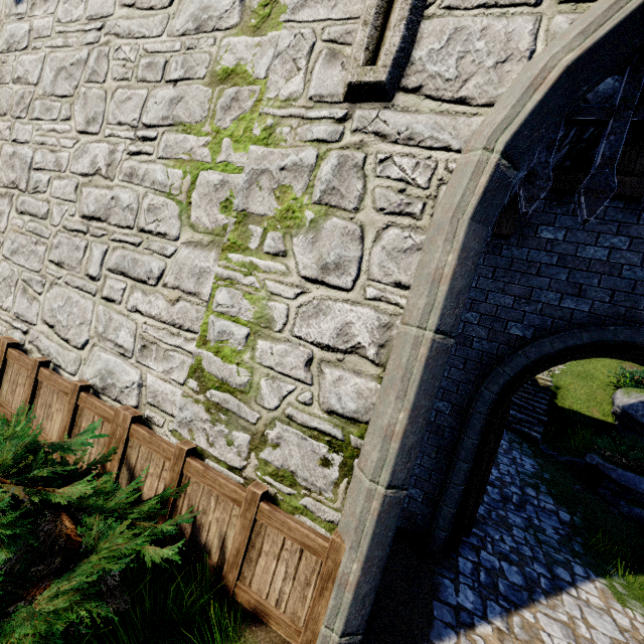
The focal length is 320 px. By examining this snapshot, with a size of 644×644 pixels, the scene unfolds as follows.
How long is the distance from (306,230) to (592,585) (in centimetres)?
708

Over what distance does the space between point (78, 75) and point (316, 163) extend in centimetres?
488

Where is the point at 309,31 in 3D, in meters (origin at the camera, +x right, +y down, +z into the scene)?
(-0.14, -3.18, 3.53)

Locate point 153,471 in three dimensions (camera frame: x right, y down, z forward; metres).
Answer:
(-1.98, 1.75, 3.78)

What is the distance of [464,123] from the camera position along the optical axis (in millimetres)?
2836

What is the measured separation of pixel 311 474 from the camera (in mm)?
3170

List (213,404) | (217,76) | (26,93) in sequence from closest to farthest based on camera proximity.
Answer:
(213,404) < (217,76) < (26,93)

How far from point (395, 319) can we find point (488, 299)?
9.01ft

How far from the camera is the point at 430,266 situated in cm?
268

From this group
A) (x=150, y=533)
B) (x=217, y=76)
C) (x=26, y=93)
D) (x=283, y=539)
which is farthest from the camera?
(x=26, y=93)

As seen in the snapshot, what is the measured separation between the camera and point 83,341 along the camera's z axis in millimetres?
4723

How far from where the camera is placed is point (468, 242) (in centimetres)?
258

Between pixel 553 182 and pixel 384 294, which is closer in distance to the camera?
pixel 384 294

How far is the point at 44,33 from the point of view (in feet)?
18.7

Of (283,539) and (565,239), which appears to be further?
(565,239)

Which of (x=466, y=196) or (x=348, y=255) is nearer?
(x=466, y=196)

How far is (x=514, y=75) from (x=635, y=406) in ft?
46.9

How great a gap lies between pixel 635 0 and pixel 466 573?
6.28m

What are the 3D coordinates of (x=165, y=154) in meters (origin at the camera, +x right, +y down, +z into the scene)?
(-2.10, -2.25, 4.32)

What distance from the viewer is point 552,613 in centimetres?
431

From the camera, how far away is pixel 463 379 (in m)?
5.00

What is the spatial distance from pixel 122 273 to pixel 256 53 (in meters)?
3.28

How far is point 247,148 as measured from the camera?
12.4 ft
